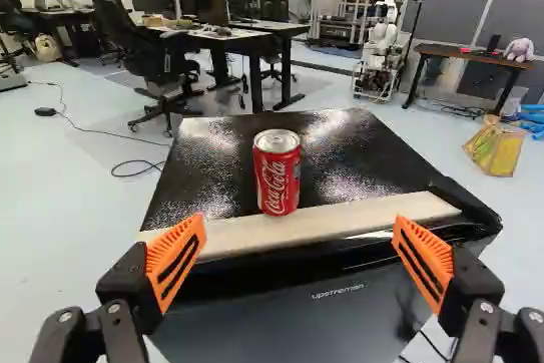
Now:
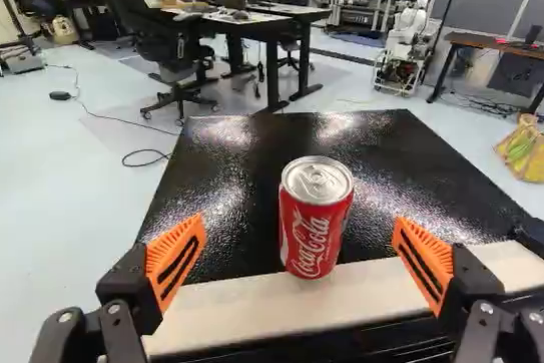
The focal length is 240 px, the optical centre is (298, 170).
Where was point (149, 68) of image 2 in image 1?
[135, 83]
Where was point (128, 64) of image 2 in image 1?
[113, 80]
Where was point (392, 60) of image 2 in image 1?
[368, 70]
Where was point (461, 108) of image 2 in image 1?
[434, 112]
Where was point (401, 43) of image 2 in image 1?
[375, 54]
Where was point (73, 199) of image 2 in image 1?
[64, 209]
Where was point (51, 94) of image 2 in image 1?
[36, 111]
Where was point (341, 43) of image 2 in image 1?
[321, 55]
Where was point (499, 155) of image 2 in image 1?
[467, 153]
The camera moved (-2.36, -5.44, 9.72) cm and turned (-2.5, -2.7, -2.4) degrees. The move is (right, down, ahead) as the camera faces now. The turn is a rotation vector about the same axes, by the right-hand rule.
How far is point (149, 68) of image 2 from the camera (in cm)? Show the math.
Match in image 1: (135, 83)
Lens distortion: small
Corrected for the turn = (135, 83) rotated by (2.5, 2.7, 2.4) degrees = (152, 67)
Disparity in x = 152 - 149 = 3 px, too small to triangulate
Depth by eye ≈ 309.7 cm
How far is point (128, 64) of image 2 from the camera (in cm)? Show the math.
Match in image 1: (113, 80)
Lens distortion: small
Corrected for the turn = (113, 80) rotated by (2.5, 2.7, 2.4) degrees = (131, 64)
Disparity in x = 131 - 128 = 3 px, too small to triangulate
Depth by eye ≈ 317.0 cm
